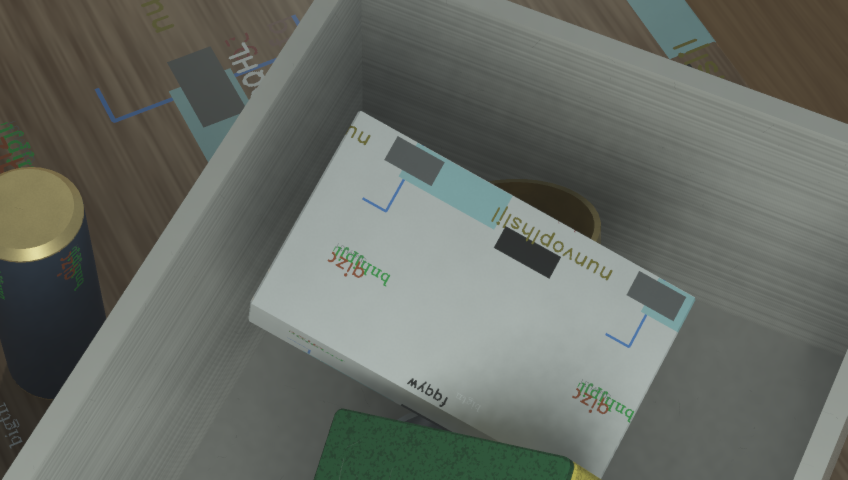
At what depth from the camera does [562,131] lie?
3.478 ft

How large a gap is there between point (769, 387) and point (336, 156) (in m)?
0.300

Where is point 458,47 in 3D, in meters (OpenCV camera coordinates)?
(0.017, -0.093, 1.044)

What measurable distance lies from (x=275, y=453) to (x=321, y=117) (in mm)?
168

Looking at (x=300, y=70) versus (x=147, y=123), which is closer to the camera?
(x=300, y=70)

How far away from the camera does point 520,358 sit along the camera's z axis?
0.909 meters

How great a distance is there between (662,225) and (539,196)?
7.4 centimetres

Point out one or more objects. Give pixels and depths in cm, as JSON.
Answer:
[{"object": "box", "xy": [467, 302], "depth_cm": 91.0}]

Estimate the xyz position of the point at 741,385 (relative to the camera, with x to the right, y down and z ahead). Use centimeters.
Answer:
(16.1, 7.4, 109.5)

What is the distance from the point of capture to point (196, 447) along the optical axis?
1067 millimetres

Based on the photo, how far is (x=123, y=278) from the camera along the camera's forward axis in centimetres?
112.9

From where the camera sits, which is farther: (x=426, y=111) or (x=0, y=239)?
(x=426, y=111)

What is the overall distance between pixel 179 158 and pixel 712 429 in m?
0.324

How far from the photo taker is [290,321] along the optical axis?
90.2cm

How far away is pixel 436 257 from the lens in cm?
91.2

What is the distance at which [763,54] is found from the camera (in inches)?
88.52

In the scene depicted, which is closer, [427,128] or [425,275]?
[425,275]

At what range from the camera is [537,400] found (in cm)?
90.7
